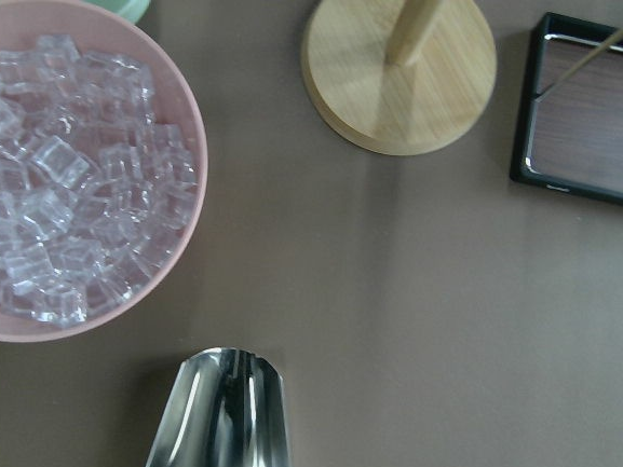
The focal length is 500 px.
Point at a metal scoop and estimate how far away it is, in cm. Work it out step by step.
Pixel: (218, 461)
Opposite edges: (157, 433), (286, 433)
Size in pixels = 286 - 157 = 129 px
Physical size ~ 8.9 cm
Depth = focal length * physical size / size in pixels = 500 * 8.9 / 129 = 34.5 cm
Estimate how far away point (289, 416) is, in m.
0.372
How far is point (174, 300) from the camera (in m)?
0.379
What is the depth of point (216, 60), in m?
0.404
